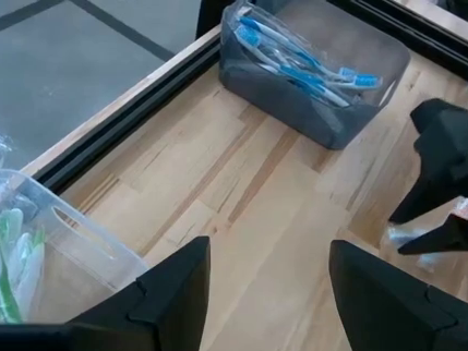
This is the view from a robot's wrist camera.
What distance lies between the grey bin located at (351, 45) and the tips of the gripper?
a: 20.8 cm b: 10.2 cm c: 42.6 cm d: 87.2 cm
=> c
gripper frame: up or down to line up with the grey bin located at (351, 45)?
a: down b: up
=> b
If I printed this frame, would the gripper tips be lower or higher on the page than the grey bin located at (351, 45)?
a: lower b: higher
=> a
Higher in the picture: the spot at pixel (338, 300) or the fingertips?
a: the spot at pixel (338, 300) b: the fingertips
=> b
